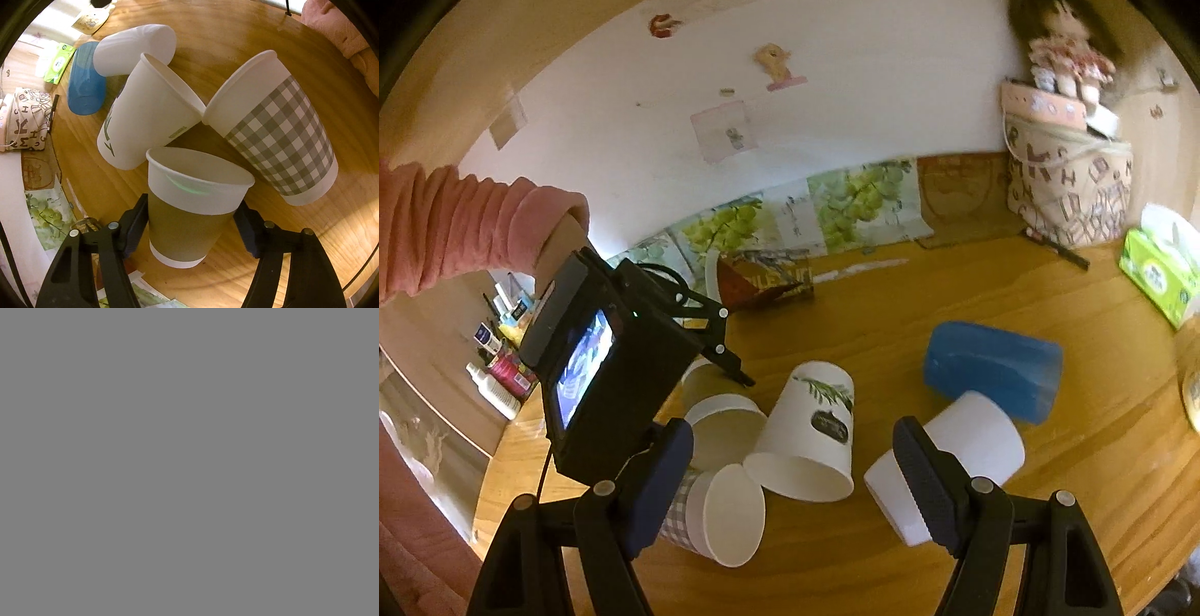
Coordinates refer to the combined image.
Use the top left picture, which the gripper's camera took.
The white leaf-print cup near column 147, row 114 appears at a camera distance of 3.1 inches.
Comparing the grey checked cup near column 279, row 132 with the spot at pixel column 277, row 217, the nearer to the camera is the grey checked cup near column 279, row 132.
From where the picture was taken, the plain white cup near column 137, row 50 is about 3.9 inches away.
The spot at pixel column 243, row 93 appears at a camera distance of 2.2 inches.
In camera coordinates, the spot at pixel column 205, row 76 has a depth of 5.1 inches.
